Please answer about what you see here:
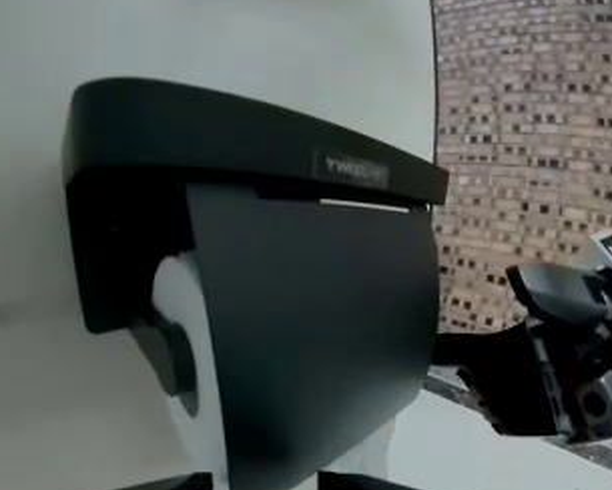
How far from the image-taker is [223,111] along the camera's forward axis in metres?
0.079

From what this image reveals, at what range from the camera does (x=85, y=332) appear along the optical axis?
13.9cm

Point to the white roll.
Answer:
[183, 350]

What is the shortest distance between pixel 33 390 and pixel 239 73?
0.233 metres

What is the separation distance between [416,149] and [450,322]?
147.5 centimetres

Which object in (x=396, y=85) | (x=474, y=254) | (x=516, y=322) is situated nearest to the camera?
(x=396, y=85)

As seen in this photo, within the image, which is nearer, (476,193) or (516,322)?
(516,322)

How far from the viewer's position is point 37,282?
121mm

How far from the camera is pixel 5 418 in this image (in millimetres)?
100

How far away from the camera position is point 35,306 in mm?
120

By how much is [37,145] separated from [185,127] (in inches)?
4.38

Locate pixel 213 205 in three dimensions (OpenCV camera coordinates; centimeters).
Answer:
(-2.9, -1.3, 9.6)

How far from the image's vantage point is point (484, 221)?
153.4cm

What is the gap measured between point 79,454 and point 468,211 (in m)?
1.832

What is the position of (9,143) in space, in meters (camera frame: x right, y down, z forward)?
(-0.137, -0.059, 0.108)

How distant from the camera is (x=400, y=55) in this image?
1.086 feet

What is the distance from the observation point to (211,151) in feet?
0.282

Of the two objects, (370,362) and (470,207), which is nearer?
(370,362)
